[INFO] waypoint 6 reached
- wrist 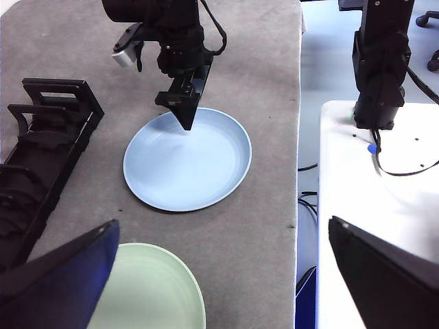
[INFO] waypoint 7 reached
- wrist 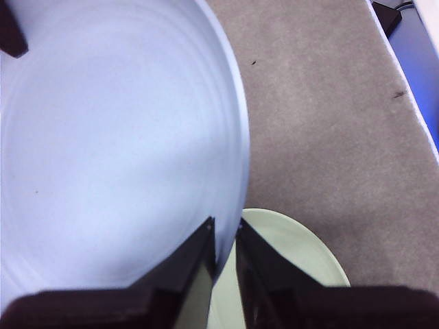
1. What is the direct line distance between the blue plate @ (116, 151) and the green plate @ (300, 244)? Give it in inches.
8.6 in.
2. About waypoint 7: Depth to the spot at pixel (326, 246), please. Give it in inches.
12.2 in.
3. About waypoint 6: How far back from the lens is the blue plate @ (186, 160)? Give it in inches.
19.8 in.
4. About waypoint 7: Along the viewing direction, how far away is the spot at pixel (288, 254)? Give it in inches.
12.8 in.
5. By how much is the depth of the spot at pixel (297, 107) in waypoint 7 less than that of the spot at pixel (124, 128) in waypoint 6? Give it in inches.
8.9 in.
